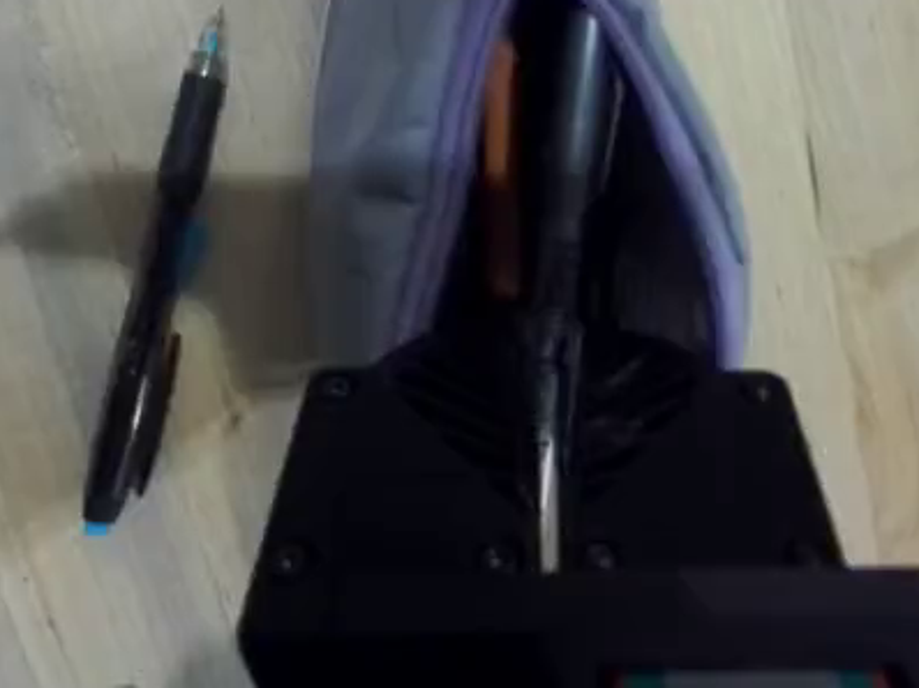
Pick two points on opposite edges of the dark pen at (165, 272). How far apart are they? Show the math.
Real size ≈ 14.8 cm
Endpoints: (106, 530), (223, 20)
Size in the image = sqrt((223 - 106)^2 + (530 - 20)^2) = 523 px
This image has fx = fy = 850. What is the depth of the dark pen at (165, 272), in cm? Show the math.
Depth = focal length * real size / size in the image = 850 * 14.8 / 523 = 24.1 cm
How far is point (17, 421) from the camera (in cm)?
23.4
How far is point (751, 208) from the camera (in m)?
0.300
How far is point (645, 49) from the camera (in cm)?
19.1
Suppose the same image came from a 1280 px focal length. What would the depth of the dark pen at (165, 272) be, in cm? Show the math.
Depth = focal length * real size / size in the image = 1280 * 14.8 / 523 = 36.2 cm
